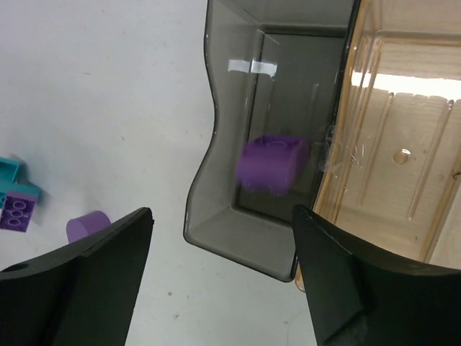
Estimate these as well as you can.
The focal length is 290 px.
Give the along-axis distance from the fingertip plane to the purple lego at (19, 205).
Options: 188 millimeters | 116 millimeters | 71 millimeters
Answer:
116 millimeters
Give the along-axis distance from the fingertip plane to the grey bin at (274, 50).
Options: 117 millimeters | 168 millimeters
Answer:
117 millimeters
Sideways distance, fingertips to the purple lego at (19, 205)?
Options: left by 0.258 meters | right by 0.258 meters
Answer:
left by 0.258 meters
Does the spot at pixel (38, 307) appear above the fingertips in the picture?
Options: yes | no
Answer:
no
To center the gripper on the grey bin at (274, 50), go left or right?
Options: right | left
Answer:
right
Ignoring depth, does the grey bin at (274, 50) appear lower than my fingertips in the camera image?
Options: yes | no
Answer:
no
